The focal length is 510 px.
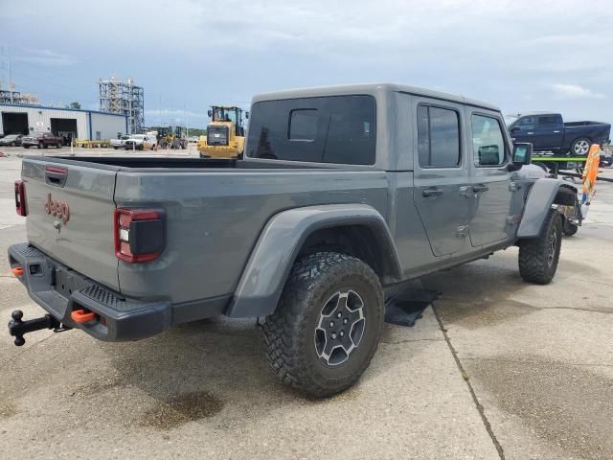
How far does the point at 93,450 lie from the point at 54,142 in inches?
1861

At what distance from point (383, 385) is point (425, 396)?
10.6 inches

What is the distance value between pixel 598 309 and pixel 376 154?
9.81ft

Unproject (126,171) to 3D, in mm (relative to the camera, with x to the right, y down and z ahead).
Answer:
(-800, -263, 2258)

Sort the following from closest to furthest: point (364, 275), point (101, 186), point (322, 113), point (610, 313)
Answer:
1. point (101, 186)
2. point (364, 275)
3. point (322, 113)
4. point (610, 313)

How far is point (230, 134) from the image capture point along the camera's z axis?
82.0ft

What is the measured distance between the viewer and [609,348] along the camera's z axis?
3.88 m

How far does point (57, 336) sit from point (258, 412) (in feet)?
6.43

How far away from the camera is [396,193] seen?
3.38 meters

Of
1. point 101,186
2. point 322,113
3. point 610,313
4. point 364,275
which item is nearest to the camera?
point 101,186

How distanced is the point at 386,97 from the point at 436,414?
200 centimetres

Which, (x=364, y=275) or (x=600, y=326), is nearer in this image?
(x=364, y=275)

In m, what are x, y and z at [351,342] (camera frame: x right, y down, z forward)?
(0.27, 0.69, 3.10)

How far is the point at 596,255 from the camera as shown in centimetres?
735

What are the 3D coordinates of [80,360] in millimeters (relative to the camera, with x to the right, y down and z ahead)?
(-1557, 902, 3496)

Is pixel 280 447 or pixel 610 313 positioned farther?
pixel 610 313

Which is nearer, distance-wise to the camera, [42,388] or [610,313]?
[42,388]

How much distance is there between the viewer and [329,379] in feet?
9.65

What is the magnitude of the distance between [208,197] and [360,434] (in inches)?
57.6

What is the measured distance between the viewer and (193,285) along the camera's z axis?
2.45 metres

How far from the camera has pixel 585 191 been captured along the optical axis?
9094 mm

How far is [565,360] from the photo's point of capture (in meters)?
3.64

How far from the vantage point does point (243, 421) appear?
9.14ft
